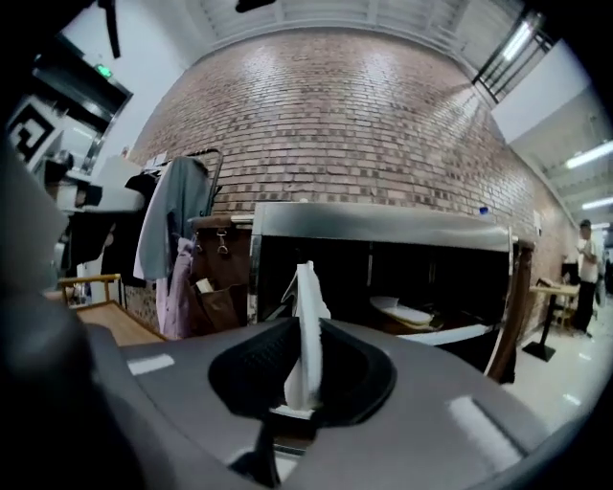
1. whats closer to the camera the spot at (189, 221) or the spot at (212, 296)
The spot at (212, 296), I think.
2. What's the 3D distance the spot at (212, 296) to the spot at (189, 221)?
roughly 24.8 cm
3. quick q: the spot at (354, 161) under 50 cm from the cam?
No
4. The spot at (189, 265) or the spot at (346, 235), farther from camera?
The spot at (189, 265) is further away.
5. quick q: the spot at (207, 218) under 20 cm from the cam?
No
